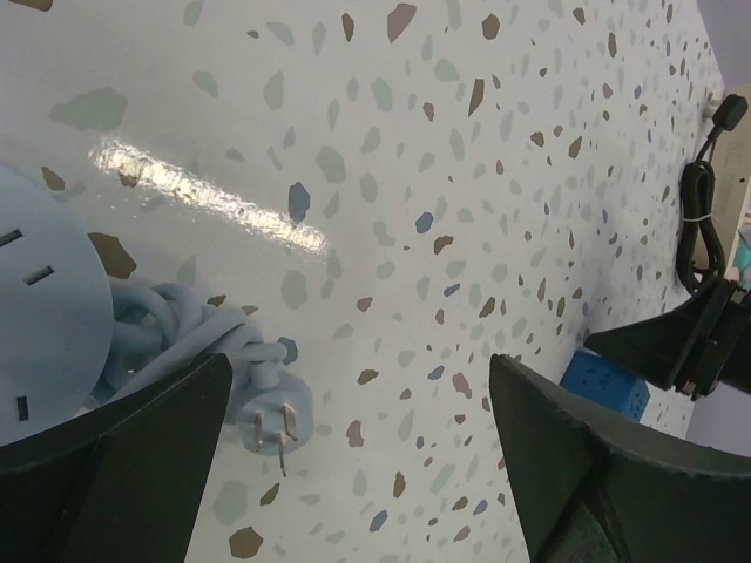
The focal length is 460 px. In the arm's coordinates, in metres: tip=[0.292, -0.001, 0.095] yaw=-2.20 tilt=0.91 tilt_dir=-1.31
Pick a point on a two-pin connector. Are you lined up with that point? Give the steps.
Two-pin connector: pixel (277, 414)
Spot straight below the gripper: (246, 310)
Offset right in the image ≈ 0.002 m
Offset up in the image ≈ -0.043 m
Image right, in the arm's axes = (cos(yaw), sin(yaw)) = (cos(-2.20), sin(-2.20)) = (-0.589, -0.808)
Image up, in the arm's axes = (-sin(yaw), cos(yaw)) = (0.808, -0.589)
Move = offset right × image right + offset up × image up = 0.002 × (-0.589, -0.808) + (-0.043) × (0.808, -0.589) = (-0.036, 0.024) m
Goal = tip + move = (0.292, -0.001) + (-0.036, 0.024) = (0.256, 0.023) m
Distance to move = √((-0.036)² + 0.024²) = 0.043 m
Lined up (within 0.02 m)? 0.043 ≥ 0.02, so no
